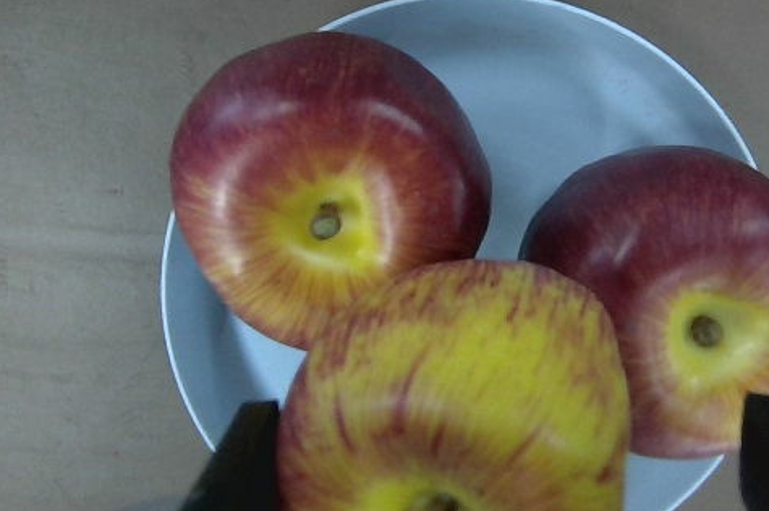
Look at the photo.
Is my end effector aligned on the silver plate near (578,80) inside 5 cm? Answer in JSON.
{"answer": false}

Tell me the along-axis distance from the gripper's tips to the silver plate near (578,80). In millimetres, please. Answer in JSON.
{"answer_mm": 70}

